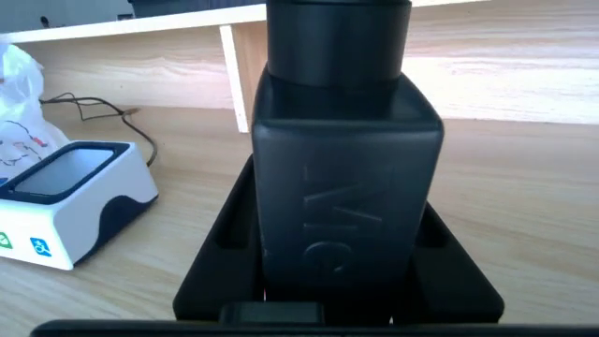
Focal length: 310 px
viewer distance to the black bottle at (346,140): 5.5 cm
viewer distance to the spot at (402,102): 6.1 cm
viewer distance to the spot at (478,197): 28.1 cm
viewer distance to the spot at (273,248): 6.9 cm
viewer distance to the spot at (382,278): 7.4 cm
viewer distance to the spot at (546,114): 39.2 cm
